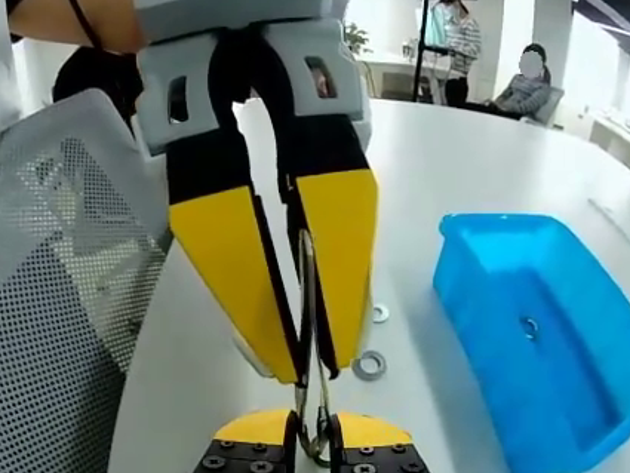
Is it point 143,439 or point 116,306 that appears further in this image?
point 116,306

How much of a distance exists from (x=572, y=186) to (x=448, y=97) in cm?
218.2

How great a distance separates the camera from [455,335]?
0.574 ft

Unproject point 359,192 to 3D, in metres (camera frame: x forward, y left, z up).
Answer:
(0.078, -0.011, 0.011)

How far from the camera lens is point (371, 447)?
0.249 ft

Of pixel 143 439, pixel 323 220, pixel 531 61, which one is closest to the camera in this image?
pixel 323 220

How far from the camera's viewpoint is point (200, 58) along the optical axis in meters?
0.10

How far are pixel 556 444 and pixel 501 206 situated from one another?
284mm

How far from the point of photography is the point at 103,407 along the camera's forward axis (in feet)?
0.47

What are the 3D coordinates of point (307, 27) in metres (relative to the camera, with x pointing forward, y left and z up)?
(0.105, 0.003, 0.084)

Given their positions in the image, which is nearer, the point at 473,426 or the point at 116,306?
the point at 473,426

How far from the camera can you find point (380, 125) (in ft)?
1.71

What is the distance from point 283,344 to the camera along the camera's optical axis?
6.5 cm

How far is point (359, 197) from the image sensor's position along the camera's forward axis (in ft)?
0.25

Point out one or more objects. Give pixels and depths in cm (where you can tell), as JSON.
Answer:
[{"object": "seated person", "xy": [525, 85], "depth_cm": 176.1}, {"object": "grey mesh chair", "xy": [20, 338]}, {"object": "counter", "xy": [433, 420], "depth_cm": 13.2}, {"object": "standing person", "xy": [451, 33], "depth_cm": 149.6}]

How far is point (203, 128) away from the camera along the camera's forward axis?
0.08 meters

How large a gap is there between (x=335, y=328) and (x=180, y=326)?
0.15 meters

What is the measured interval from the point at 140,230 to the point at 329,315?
242mm
